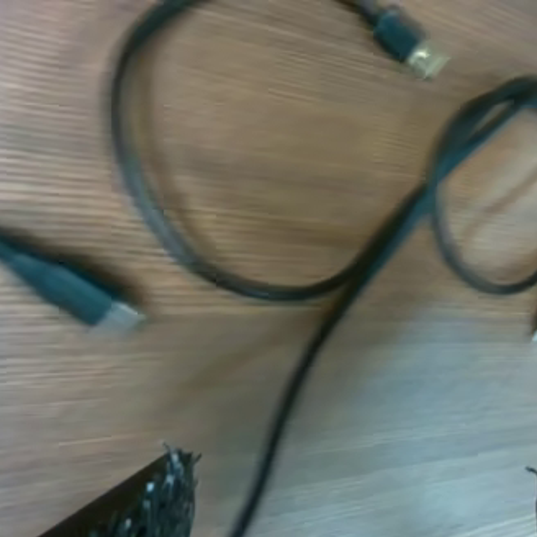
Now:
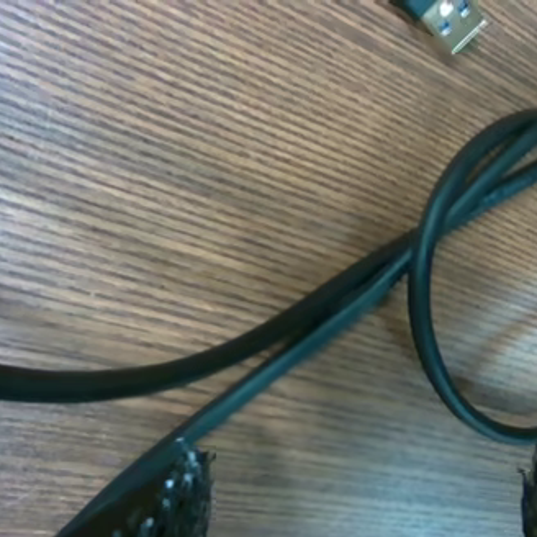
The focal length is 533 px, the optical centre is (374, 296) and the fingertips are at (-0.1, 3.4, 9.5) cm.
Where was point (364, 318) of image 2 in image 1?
[406, 240]
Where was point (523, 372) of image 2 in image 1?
[490, 252]
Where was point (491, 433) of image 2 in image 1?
[492, 292]
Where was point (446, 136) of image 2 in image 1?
[429, 124]
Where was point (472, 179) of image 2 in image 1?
[449, 146]
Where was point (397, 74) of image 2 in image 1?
[398, 95]
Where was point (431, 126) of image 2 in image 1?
[421, 120]
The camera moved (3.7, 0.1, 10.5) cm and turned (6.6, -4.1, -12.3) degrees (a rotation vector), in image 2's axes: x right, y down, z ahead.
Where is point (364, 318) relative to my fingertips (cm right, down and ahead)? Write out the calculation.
Match in image 1: (406, 240)
Lens distortion: small
Without the rotation = (406, 240) rotated by (-6.6, 4.1, 12.3) degrees = (449, 313)
Disparity in x = 449 - 364 = 85 px
Pixels from centre = 449 - 374 = 75 px
Depth = (focal length * move right - pixels from centre * move ahead) / disparity = (533 * 3.7 - 75 * 10.5) / 85 = (1972.1 - 787.5) / 85 = 1184.6 / 85 = 13.9 cm
Right of the camera = (x - centre x) * depth / focal length = (364 - 374) * 13.9 / 533 = -0.3 cm
Down from the camera = (y - centre y) * depth / focal length = (318 - 296) * 13.9 / 533 = 0.6 cm
From the fingertips = (right, down, depth) - fingertips = (-0.3, 0.6, 13.9) - (-0.1, 3.4, 9.5) = (-0.2, -2.8, 4.4) cm
Would closing now pinch that exact spot? no
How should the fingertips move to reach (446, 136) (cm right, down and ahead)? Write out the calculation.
Match in image 1: (429, 124)
Lens distortion: small
Without the rotation = (429, 124) rotated by (-6.6, 4.1, 12.3) degrees = (494, 207)
Disparity in y = 207 - 136 = 71 px
Pixels from centre = 207 - 296 = -89 px
Depth = (focal length * move down - pixels from centre * move ahead) / disparity = (533 * 0.1 - (-89) * 10.5) / 71 = (53.3 - (-934.5)) / 71 = 987.8 / 71 = 13.9 cm
Right of the camera = (x - centre x) * depth / focal length = (446 - 374) * 13.9 / 533 = 1.9 cm
Down from the camera = (y - centre y) * depth / focal length = (136 - 296) * 13.9 / 533 = -4.2 cm
From the fingertips = (right, down, depth) - fingertips = (1.9, -4.2, 13.9) - (-0.1, 3.4, 9.5) = (2.0, -7.6, 4.4) cm
Would closing now pinch that exact spot? no
